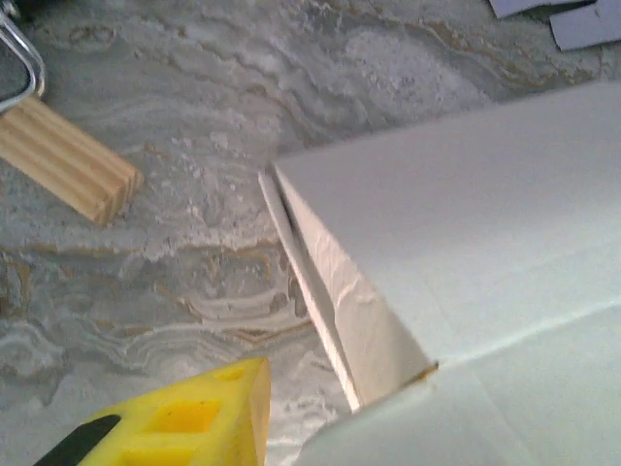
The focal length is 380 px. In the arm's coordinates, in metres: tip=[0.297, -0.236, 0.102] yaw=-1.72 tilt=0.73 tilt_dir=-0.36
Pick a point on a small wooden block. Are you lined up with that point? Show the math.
Small wooden block: at (42, 145)
Going straight down, the gripper lands at: (286, 357)
Offset right in the image: about -0.109 m
Offset up in the image: about 0.089 m
Image right, in the arm's axes = (cos(yaw), sin(yaw)) = (cos(-1.72), sin(-1.72)) = (-0.149, -0.989)
Image up, in the arm's axes = (-sin(yaw), cos(yaw)) = (0.989, -0.149)
Move = offset right * image right + offset up * image up = -0.109 * (-0.149, -0.989) + 0.089 * (0.989, -0.149) = (0.104, 0.095) m
Target = tip + move = (0.297, -0.236) + (0.104, 0.095) = (0.401, -0.141) m
Length of the move = sqrt(0.104^2 + 0.095^2) = 0.141 m
Lined up (within 0.02 m)? 0.141 >= 0.02, so no
